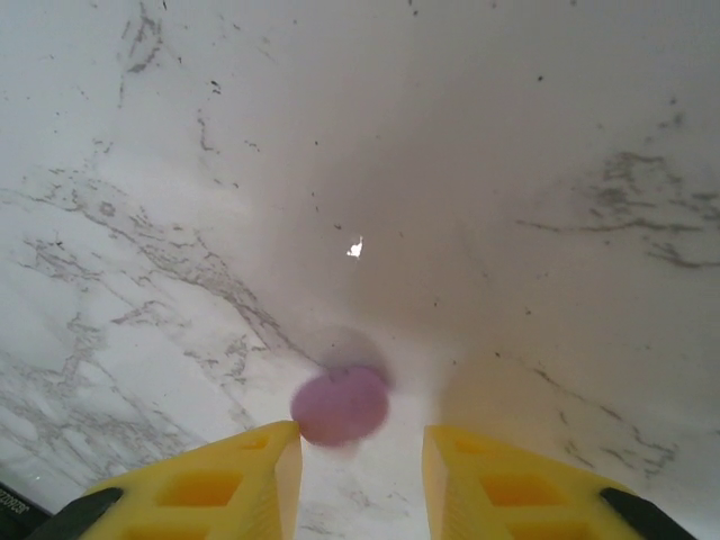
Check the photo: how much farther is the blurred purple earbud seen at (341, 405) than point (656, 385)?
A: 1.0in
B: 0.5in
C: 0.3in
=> A: 1.0in
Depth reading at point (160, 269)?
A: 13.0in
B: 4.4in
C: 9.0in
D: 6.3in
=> B: 4.4in
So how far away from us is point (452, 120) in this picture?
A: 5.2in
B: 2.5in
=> B: 2.5in
